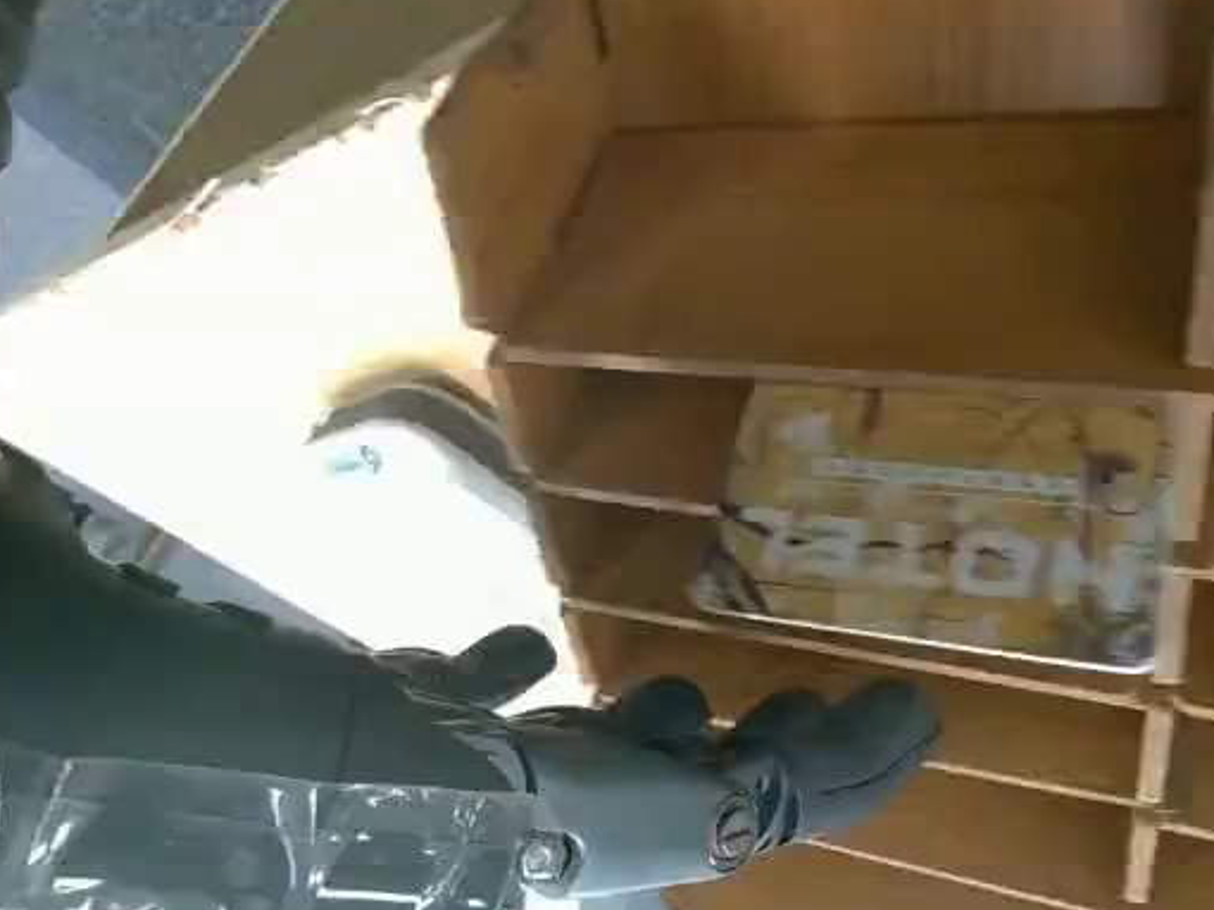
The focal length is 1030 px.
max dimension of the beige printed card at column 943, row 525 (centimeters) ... 5.3
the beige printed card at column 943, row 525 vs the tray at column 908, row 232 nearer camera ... beige printed card
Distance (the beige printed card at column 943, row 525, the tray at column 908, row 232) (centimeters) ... 5.0
